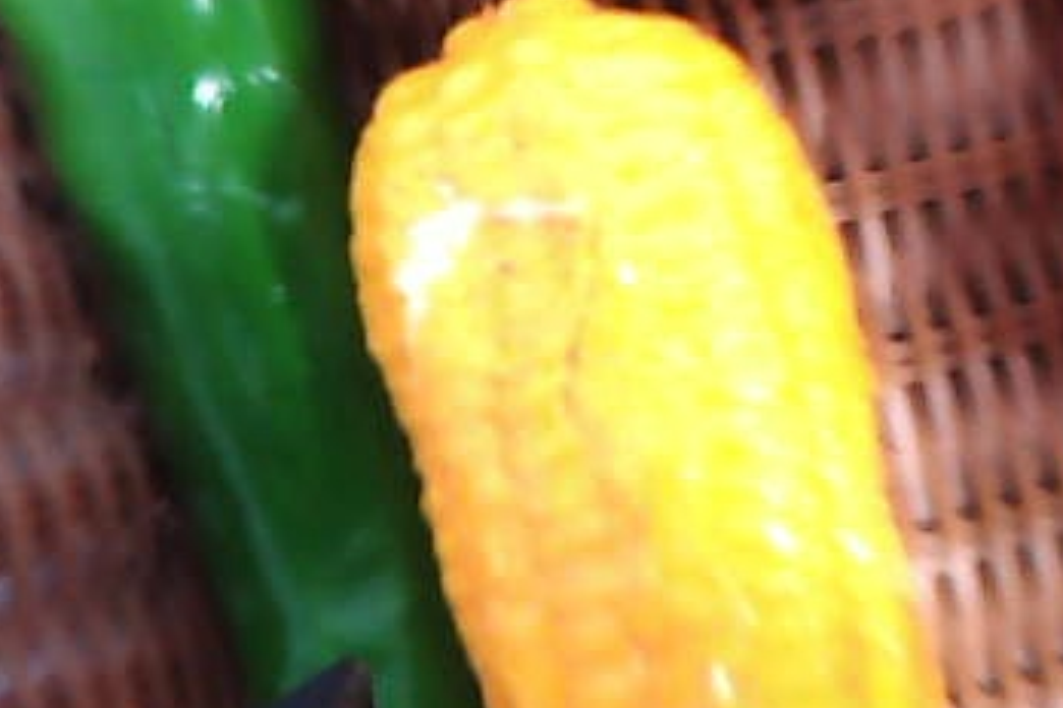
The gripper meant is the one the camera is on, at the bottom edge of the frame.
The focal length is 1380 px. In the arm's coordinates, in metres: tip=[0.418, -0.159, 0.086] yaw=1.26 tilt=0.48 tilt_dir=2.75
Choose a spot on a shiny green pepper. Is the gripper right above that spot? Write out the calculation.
Shiny green pepper: pixel (193, 236)
Spot straight below the gripper: (745, 689)
Offset right in the image ≈ -0.055 m
Offset up in the image ≈ 0.044 m
Image right, in the arm's axes = (cos(yaw), sin(yaw)) = (cos(1.26), sin(1.26)) = (0.306, 0.952)
Image up, in the arm's axes = (-sin(yaw), cos(yaw)) = (-0.952, 0.306)
Move = offset right * image right + offset up * image up = -0.055 * (0.306, 0.952) + 0.044 * (-0.952, 0.306) = (-0.059, -0.039) m
New position = tip + move = (0.418, -0.159) + (-0.059, -0.039) = (0.359, -0.198) m
Distance to move = sqrt((-0.059)^2 + (-0.039)^2) = 0.071 m
Lined up (within 0.02 m)? 0.071 >= 0.02, so no
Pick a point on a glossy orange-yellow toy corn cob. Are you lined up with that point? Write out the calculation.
Glossy orange-yellow toy corn cob: pixel (652, 572)
Spot straight below the gripper: (745, 689)
Offset right in the image ≈ -0.009 m
Offset up in the image ≈ 0.011 m
Image right, in the arm's axes = (cos(yaw), sin(yaw)) = (cos(1.26), sin(1.26)) = (0.306, 0.952)
Image up, in the arm's axes = (-sin(yaw), cos(yaw)) = (-0.952, 0.306)
Move = offset right * image right + offset up * image up = -0.009 * (0.306, 0.952) + 0.011 * (-0.952, 0.306) = (-0.013, -0.005) m
New position = tip + move = (0.418, -0.159) + (-0.013, -0.005) = (0.405, -0.164) m
Distance to move = sqrt((-0.013)^2 + (-0.005)^2) = 0.014 m
Lined up (within 0.02 m)? 0.014 < 0.02, so yes
